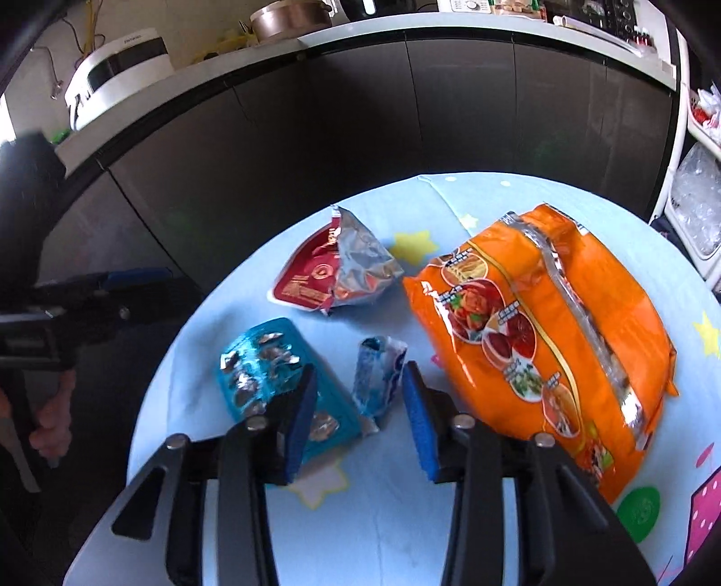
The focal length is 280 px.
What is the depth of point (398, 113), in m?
0.707
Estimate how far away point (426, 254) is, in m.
0.198
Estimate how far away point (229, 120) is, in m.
0.448
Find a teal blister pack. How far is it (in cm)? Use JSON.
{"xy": [271, 379], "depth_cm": 14.6}
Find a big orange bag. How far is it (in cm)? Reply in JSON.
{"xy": [541, 343], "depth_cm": 10.3}
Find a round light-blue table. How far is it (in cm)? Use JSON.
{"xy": [370, 532], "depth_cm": 9.9}
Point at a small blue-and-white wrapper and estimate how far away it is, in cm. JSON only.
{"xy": [376, 379], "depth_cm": 12.0}
